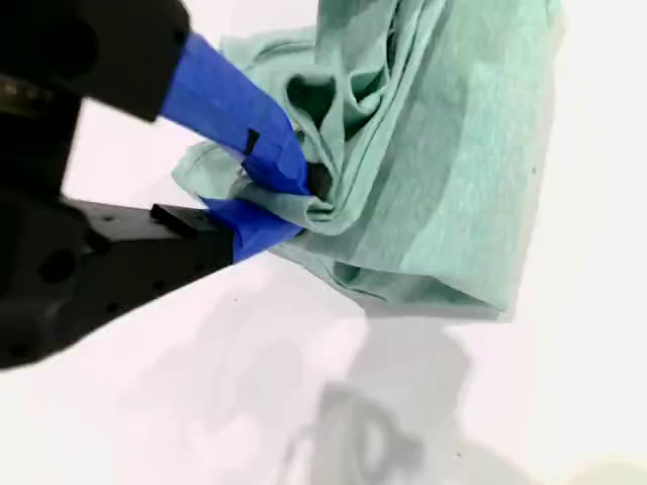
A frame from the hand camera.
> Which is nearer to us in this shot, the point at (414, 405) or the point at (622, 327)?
The point at (622, 327).
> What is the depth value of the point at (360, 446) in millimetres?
About 155 millimeters.
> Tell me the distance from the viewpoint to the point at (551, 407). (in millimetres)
About 116 millimeters.
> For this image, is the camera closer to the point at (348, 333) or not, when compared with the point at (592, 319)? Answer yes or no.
No.
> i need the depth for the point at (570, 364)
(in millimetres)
About 113 millimeters.
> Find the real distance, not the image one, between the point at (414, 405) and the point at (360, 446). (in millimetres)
About 31 millimeters.
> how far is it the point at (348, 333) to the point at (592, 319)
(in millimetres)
About 83 millimeters.
